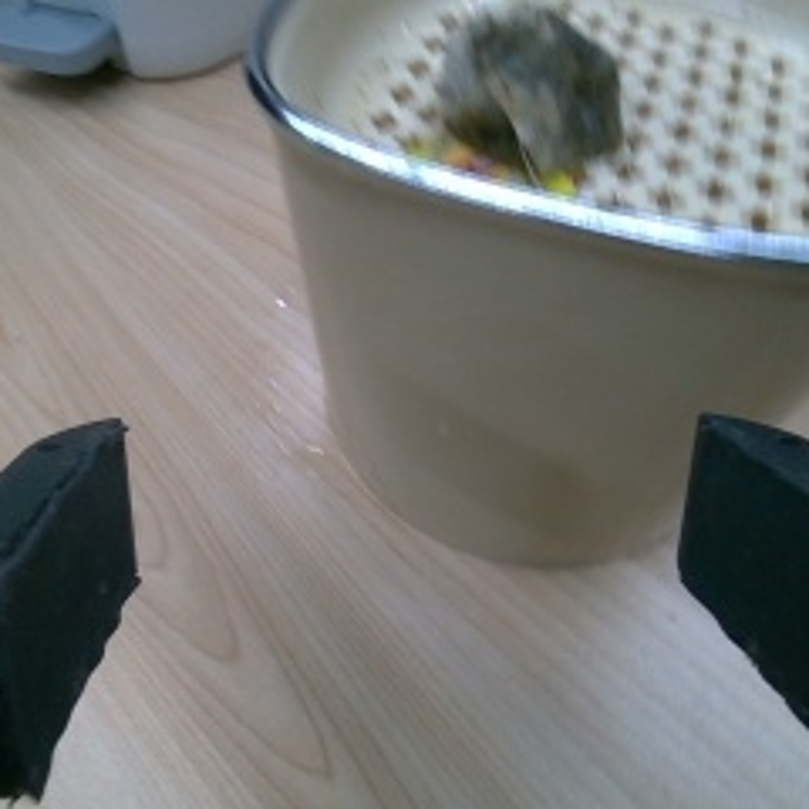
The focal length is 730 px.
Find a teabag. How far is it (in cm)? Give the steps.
Pixel: (530, 89)
Endpoints: (439, 91), (618, 91)
Size in the image = 618 - 439 = 179 px
Physical size ≈ 3.8 cm
Depth = focal length * physical size / size in the image = 730 * 3.8 / 179 = 15.5 cm
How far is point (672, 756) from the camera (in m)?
0.185
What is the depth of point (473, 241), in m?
0.124
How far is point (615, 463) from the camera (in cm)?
16.5
